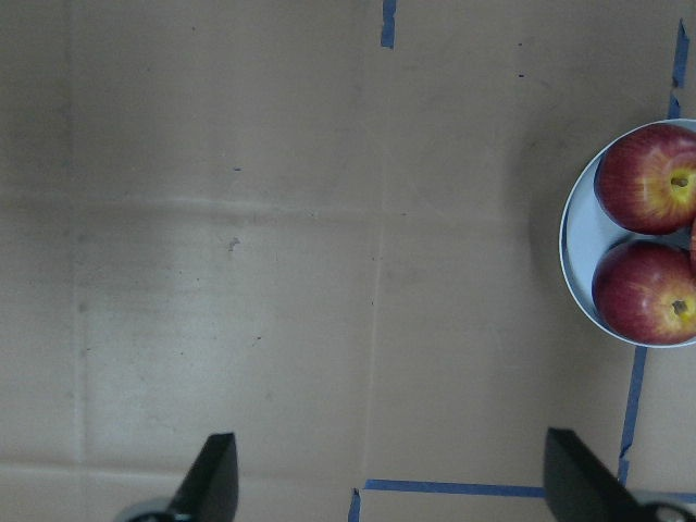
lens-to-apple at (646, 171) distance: 34.1 cm.
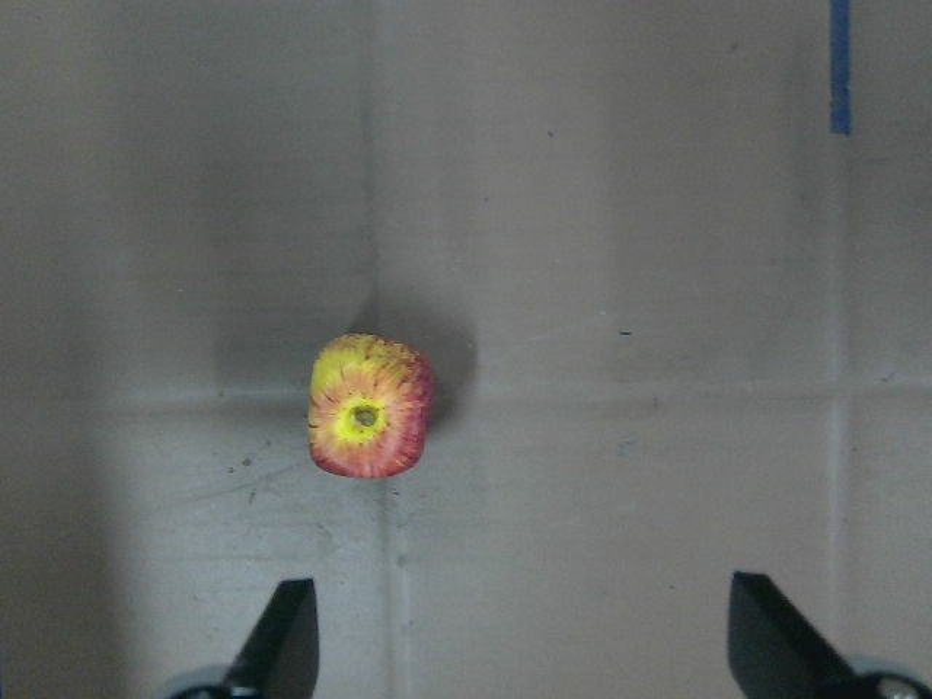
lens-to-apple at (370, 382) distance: 30.4 cm.
